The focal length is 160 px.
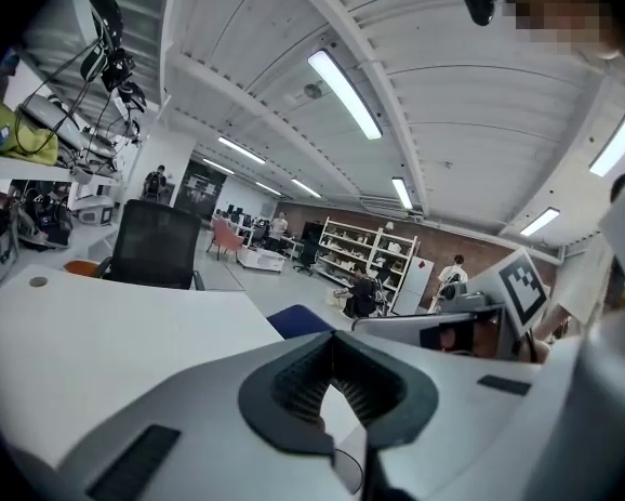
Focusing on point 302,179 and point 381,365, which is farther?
point 302,179

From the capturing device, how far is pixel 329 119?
2.13m

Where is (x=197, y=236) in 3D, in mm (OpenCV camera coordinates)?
(-733, -90, 938)

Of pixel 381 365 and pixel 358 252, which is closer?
pixel 381 365

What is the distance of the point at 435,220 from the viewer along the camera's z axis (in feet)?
12.13

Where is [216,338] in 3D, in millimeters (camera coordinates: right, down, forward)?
(-251, 224, 366)

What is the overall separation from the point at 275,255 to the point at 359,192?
295.6 centimetres

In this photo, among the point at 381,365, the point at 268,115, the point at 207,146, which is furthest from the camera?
the point at 207,146

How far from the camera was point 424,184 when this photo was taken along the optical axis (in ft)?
8.93

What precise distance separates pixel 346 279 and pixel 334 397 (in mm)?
4641

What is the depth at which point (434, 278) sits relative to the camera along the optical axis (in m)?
3.55

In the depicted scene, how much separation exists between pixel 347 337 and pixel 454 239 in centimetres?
489.7

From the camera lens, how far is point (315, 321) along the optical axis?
54.1cm

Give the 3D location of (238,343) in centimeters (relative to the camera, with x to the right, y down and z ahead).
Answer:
(-19.7, 24.1, 37.9)

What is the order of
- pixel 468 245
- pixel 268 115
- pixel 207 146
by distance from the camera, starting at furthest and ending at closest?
pixel 207 146 > pixel 468 245 > pixel 268 115

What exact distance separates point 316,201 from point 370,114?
3.97m

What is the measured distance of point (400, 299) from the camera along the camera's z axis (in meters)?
3.60

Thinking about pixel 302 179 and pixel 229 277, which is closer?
pixel 229 277

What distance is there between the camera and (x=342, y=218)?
502.9 cm

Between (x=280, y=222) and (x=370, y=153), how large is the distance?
289.8 cm

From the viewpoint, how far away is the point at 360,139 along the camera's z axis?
2.32 m

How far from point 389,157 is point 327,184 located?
99.64 inches

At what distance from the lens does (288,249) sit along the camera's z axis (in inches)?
212.39
